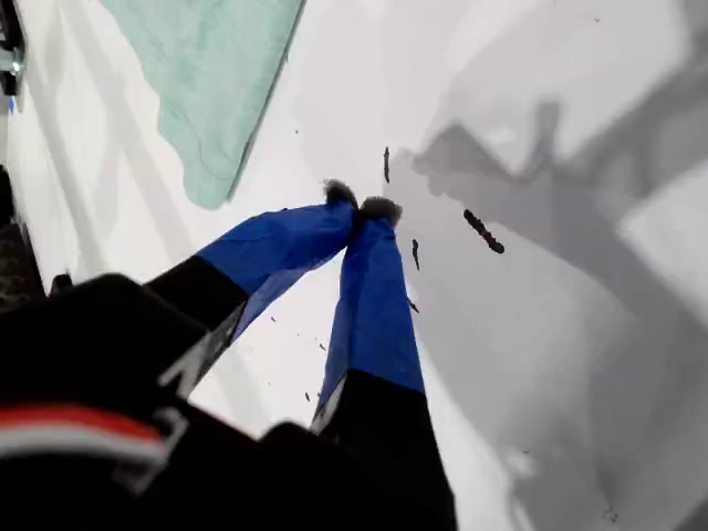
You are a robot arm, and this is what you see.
Q: How far back from the lens is the spot at [539, 54] in cm? Roughly is fine. Digits only.
A: 11
Q: Between the spot at [636, 455] and the spot at [428, 303], which is nearer the lens?
A: spot at [636, 455]
Q: From the camera, how far is the spot at [630, 364] in cm? Roughly is fine. Digits only.
A: 12
Q: Next, the distance between the spot at [288, 127] and the spot at [539, 54]. Measure in cm. Roughly is fine. Digits only.
A: 9
Q: Tell me how far into the scene the spot at [314, 172] sits, measured from the camera. Measure in cm. Roughly is fine. Digits only.
A: 18
Q: The spot at [288, 127]: less than 8.4 centimetres from camera?
A: no
